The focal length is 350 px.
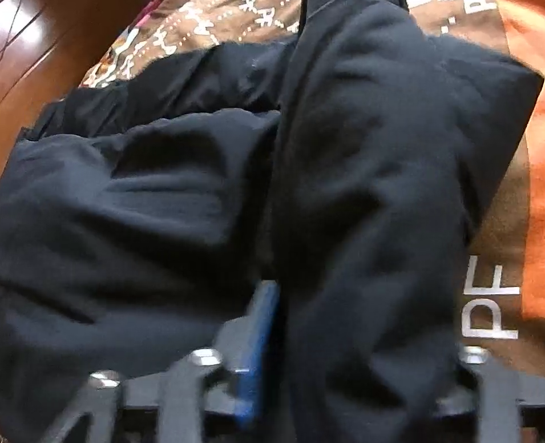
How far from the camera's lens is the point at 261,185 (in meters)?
0.139

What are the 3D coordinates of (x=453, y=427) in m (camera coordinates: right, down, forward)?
(0.042, 0.053, 0.067)

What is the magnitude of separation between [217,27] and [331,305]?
44.3 cm

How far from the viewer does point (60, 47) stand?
93.3 centimetres

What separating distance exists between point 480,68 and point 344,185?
6.7 cm

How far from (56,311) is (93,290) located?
0.087 ft

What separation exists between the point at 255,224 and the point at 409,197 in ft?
0.207

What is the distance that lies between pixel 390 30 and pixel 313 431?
13.7 cm

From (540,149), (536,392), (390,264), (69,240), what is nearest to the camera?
(536,392)

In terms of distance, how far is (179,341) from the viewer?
0.127m

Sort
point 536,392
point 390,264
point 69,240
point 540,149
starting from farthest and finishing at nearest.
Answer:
point 69,240, point 540,149, point 390,264, point 536,392

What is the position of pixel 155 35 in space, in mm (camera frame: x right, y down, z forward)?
(-216, -312, 520)

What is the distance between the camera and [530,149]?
0.368 ft

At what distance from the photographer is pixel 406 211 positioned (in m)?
0.090

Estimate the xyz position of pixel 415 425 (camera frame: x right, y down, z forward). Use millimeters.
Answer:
(34, 53, 73)

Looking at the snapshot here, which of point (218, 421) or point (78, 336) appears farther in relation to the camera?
point (78, 336)

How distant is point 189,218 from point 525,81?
142 millimetres

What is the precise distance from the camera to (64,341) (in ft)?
0.415

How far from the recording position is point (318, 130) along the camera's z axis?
108 millimetres

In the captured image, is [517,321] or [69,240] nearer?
[517,321]

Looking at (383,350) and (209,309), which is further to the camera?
(209,309)

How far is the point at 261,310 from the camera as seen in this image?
105mm

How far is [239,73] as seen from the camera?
158 mm
